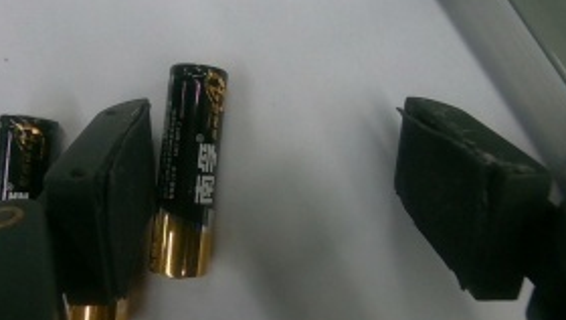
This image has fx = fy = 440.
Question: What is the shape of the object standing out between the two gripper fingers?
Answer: A slim cylinder

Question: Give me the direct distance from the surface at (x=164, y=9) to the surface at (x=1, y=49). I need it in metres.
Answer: 0.046 m

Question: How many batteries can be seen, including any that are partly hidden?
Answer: There are two batteries in view.

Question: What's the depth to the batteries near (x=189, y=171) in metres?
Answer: 0.099 m

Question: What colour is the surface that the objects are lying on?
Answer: Pale grey or white

